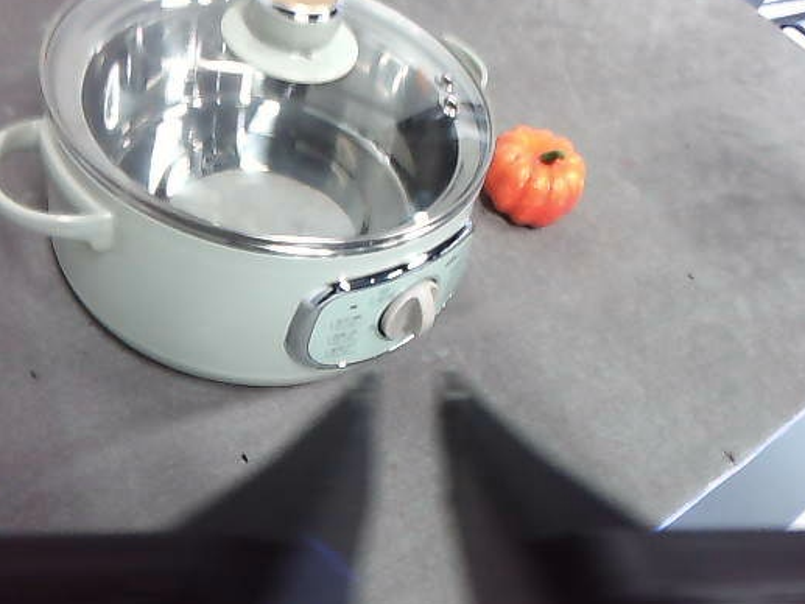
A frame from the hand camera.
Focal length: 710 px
Q: I need the distance between the fingertips and the lid located at (253, 100).
A) 38.8 centimeters B) 62.0 centimeters
A: A
Q: hand lined up w/ the orange pumpkin located at (533, 182) to within 5 centimeters?
A) No B) Yes
A: A
Q: Should you shift left or right to be lined up with the pot located at (263, 147)?
A) right B) left
A: B
Q: How far is the pot located at (263, 147) beyond where the jaws currently end, along the gripper axis?
A) 39.1 centimeters B) 21.3 centimeters
A: A
Q: How far does the arm still need to advance before the fingertips are even with the knob located at (408, 315)?
A) 12.0 centimeters B) 6.4 centimeters C) 22.5 centimeters
A: C
